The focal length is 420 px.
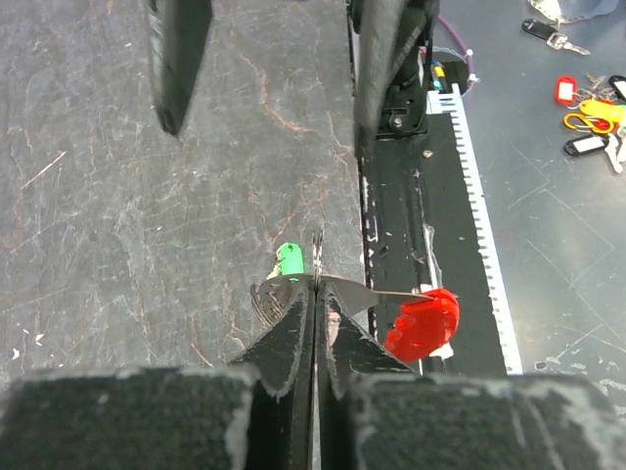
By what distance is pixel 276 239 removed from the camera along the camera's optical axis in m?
0.453

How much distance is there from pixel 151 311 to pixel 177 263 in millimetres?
55

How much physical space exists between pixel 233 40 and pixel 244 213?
29.7cm

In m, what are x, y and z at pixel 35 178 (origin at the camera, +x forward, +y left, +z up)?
(0.525, 0.342, 0.069)

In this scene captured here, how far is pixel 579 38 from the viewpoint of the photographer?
0.547 metres

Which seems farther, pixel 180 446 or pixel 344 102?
pixel 344 102

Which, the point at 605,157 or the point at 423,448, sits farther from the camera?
the point at 605,157

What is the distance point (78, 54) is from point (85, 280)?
1.248 ft

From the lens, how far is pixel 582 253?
0.409 metres

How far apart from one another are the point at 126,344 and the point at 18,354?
111mm

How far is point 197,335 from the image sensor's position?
1.351ft

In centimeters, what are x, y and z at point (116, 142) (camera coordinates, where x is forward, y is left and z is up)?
(54.1, 24.9, 11.7)

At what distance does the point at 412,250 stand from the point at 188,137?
1.016ft

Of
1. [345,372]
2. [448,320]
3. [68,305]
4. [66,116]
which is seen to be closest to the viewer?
[345,372]

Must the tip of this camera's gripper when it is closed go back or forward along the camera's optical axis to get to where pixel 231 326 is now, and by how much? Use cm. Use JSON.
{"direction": "forward", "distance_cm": 26.3}

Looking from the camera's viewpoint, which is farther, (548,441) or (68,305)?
(68,305)

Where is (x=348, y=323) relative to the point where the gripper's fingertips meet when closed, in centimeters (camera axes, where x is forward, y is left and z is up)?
(-4.6, -0.8, -0.3)

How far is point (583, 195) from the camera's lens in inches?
17.30

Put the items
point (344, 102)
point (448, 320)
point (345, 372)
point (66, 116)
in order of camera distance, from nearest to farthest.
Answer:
point (345, 372) → point (448, 320) → point (344, 102) → point (66, 116)

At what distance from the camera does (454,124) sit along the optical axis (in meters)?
0.500

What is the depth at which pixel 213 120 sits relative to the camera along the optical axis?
542 mm

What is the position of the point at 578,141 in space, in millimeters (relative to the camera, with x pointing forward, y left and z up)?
(466, -299, 105)

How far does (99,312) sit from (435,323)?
374 millimetres

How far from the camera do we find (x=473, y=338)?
0.382 m

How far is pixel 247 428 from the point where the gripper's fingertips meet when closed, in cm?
11.5

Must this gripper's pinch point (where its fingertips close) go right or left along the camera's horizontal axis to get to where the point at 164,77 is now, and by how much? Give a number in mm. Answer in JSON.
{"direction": "left", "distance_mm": 43}

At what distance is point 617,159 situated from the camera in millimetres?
452
